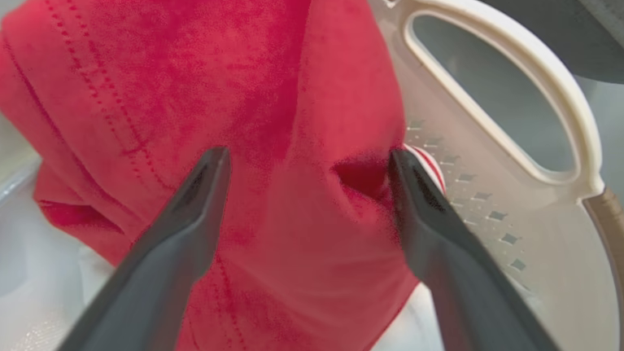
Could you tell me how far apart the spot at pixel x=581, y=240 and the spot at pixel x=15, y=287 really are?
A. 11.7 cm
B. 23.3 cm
B. 23.3 cm
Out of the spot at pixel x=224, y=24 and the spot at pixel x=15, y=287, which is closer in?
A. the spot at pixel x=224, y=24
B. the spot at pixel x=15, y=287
A. the spot at pixel x=224, y=24
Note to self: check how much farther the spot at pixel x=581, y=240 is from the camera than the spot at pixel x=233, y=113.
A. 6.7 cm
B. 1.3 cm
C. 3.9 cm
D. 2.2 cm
A. 6.7 cm
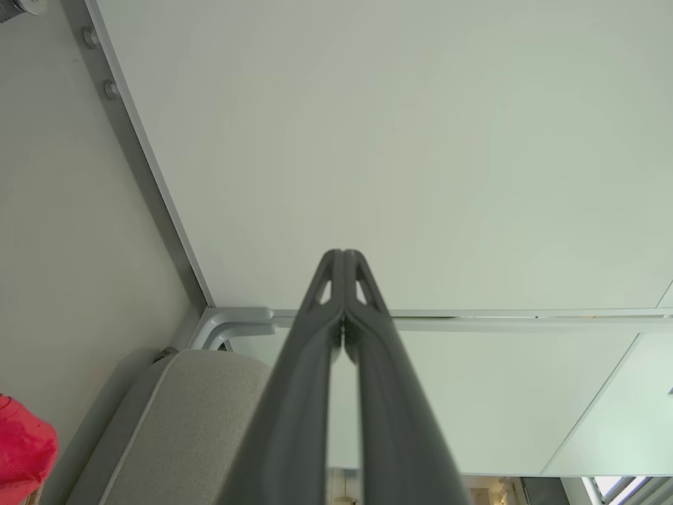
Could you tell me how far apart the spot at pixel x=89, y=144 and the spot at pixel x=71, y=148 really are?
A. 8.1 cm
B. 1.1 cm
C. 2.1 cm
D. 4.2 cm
D. 4.2 cm
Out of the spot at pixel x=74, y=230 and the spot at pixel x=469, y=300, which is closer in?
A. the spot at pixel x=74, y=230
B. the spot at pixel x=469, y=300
A. the spot at pixel x=74, y=230
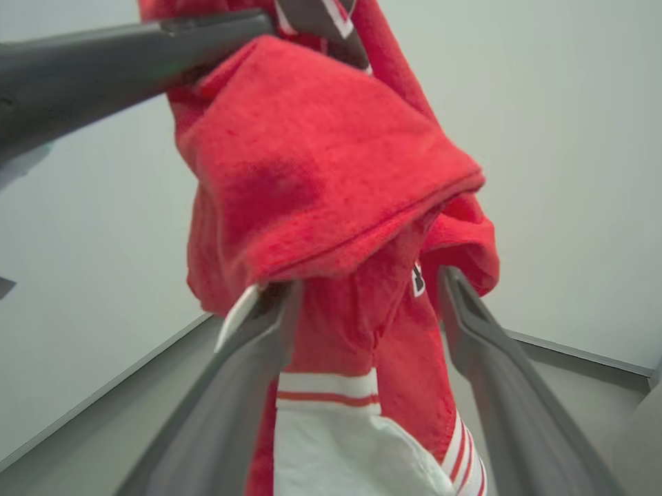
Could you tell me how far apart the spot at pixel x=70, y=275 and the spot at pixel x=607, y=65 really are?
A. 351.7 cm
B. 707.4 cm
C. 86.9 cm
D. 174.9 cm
C. 86.9 cm
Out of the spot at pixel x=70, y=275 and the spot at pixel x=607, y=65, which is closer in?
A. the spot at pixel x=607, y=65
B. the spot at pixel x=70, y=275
A. the spot at pixel x=607, y=65
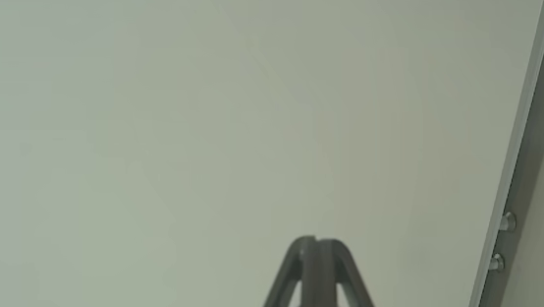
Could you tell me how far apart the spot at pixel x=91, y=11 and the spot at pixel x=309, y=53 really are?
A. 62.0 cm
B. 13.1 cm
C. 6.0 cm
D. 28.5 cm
D. 28.5 cm
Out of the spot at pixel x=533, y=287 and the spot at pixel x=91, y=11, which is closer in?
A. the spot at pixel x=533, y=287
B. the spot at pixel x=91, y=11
B. the spot at pixel x=91, y=11
